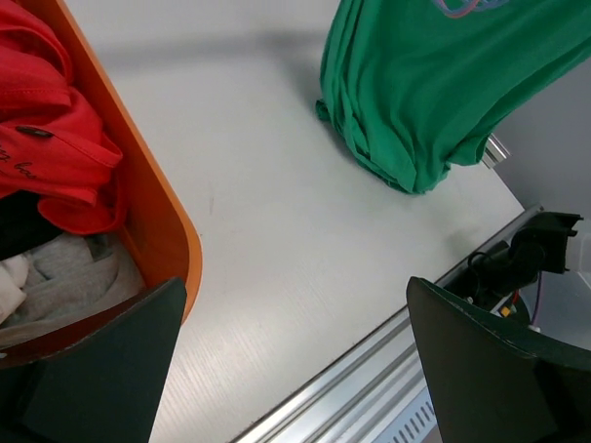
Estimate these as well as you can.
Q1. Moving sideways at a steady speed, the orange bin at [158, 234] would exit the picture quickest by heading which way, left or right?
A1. left

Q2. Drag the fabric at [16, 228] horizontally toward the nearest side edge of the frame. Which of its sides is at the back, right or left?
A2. right

